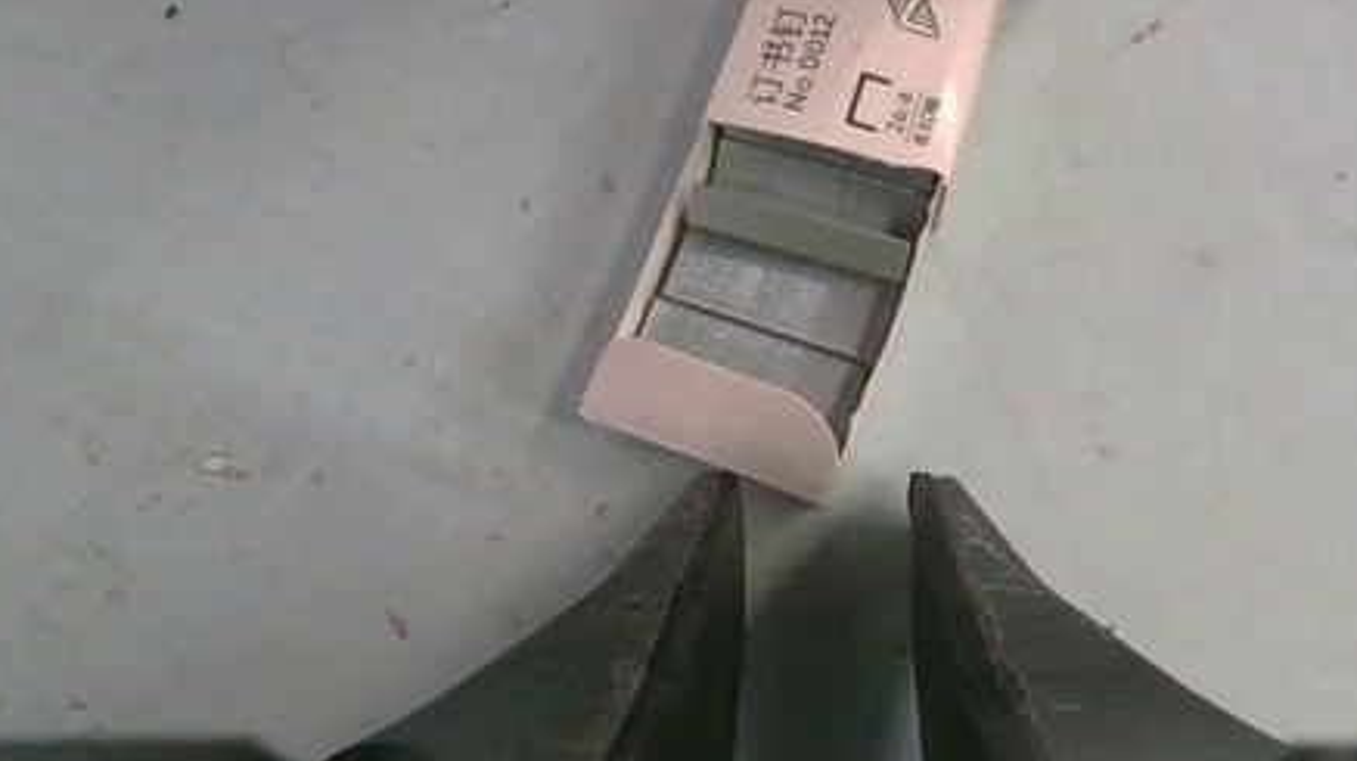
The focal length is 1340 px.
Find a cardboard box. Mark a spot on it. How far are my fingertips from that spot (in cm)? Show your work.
Where the fingertips would meet: at (825, 505), depth ≈ 14.9 cm
Cardboard box: at (737, 374), depth ≈ 14.9 cm
Forward = object depth - fingertip depth = 14.9 - 14.9 = 0.0 cm
Right of the fingertips ≈ -1.0 cm
Down from the fingertips ≈ -1.5 cm
Total distance = sqrt(forward^2 + right^2 + down^2) = sqrt(0.0^2 + (-1.0)^2 + (-1.5)^2) = 1.8 cm
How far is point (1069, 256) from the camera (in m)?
0.169
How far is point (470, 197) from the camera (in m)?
0.170
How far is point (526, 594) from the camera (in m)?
0.150
